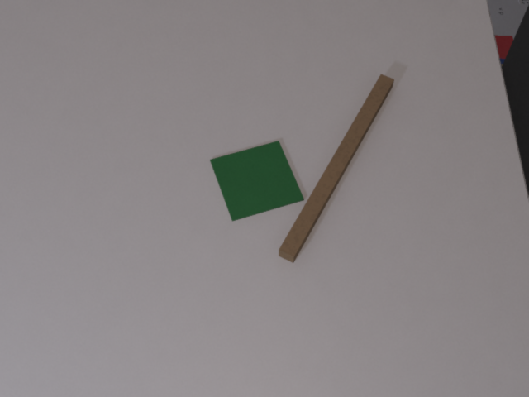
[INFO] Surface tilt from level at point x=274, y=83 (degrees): 0
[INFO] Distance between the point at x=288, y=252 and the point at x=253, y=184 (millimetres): 75
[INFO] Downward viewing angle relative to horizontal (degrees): 59
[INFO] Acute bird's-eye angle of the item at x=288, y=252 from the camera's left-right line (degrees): 62
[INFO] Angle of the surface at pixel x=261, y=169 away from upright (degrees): 90
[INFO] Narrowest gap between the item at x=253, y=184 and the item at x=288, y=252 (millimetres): 5
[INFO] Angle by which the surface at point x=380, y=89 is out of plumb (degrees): 90
